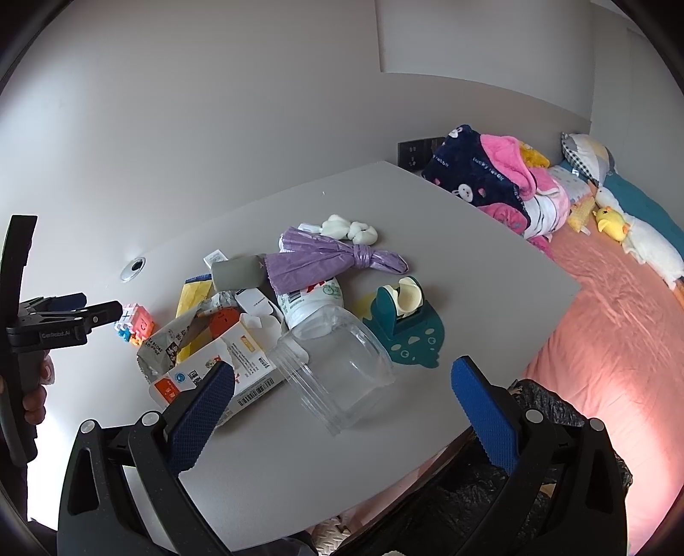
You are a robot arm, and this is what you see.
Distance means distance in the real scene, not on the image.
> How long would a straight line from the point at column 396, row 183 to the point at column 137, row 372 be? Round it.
53 centimeters.
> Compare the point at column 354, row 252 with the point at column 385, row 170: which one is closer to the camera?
The point at column 354, row 252.
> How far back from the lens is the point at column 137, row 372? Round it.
24 centimeters.
